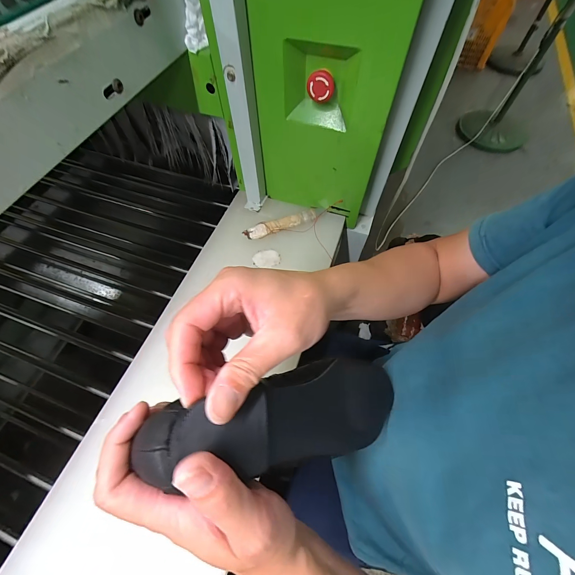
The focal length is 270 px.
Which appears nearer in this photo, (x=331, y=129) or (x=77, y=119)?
(x=77, y=119)

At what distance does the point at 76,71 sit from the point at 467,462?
494 mm

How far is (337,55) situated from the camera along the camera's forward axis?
34.4 cm

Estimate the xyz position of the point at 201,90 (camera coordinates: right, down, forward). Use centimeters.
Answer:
(-13.6, -31.0, 42.9)

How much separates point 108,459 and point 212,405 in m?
0.08

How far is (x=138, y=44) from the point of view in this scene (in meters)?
0.31

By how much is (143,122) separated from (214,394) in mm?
614

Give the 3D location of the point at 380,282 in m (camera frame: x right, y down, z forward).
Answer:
(0.097, -0.005, 0.287)

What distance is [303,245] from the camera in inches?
20.14

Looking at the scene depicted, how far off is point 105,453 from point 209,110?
49.1 cm

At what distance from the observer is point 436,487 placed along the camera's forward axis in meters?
0.23

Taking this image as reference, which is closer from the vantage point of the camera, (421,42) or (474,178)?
(421,42)

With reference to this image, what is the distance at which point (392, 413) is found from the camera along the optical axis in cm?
30.1

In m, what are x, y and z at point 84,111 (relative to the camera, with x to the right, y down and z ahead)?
(-0.208, -0.181, 0.279)

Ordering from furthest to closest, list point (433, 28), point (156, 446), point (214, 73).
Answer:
point (214, 73), point (433, 28), point (156, 446)

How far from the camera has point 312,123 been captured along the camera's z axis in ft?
1.38

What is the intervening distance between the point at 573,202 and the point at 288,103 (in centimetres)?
41.4

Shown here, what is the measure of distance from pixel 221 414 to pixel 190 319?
0.201 ft

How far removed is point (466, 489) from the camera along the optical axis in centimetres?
21.0

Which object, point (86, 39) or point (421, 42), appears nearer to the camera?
point (86, 39)

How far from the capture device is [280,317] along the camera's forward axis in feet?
0.63

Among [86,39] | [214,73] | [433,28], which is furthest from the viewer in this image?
[214,73]

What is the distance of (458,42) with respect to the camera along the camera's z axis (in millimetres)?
374
